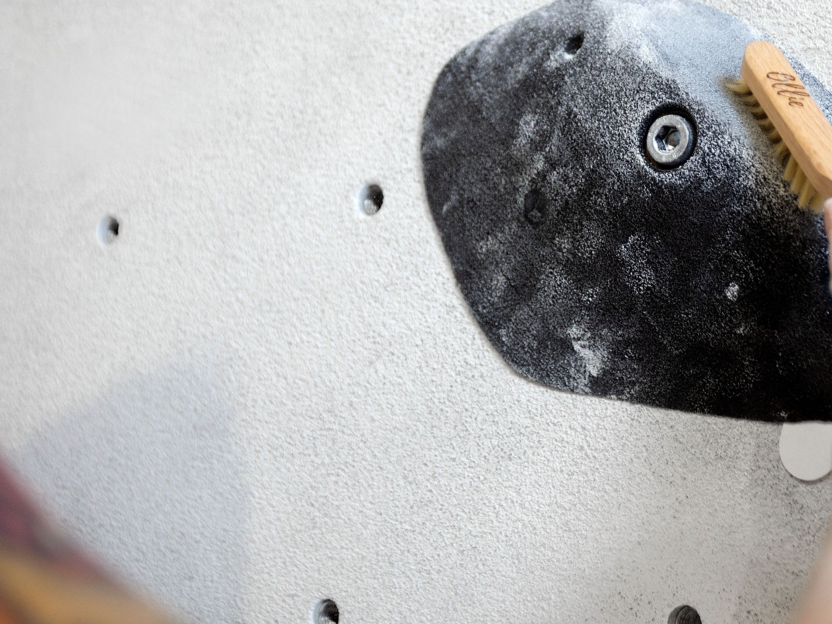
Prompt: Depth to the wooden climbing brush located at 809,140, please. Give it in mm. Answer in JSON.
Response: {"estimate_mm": 451}

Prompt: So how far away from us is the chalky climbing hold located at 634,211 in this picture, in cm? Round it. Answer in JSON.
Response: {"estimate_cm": 50}

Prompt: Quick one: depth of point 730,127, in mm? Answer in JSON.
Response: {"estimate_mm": 478}

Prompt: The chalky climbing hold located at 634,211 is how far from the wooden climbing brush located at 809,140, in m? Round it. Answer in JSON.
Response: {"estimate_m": 0.07}

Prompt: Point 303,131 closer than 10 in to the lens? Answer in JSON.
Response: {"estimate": false}

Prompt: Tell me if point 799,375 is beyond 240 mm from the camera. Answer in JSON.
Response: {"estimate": true}

